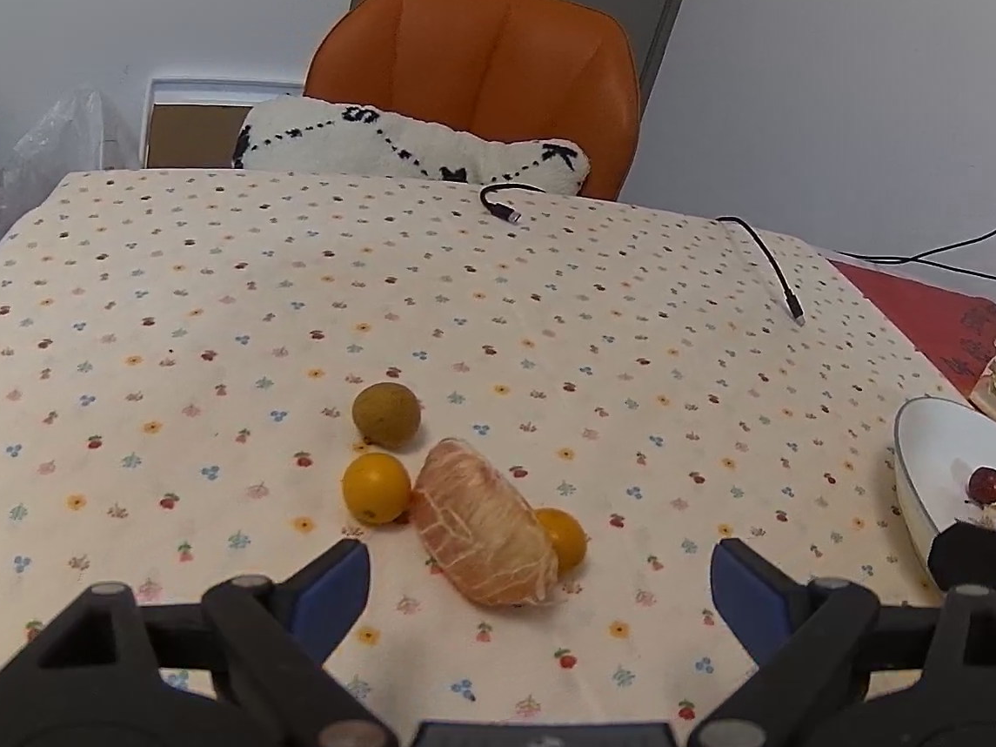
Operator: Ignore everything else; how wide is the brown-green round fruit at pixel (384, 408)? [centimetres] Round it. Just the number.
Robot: 3
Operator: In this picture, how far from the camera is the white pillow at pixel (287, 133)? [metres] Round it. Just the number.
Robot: 0.74
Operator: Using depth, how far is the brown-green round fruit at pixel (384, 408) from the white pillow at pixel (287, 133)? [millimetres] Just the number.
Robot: 657
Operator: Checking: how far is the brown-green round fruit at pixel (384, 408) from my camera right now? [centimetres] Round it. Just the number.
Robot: 25
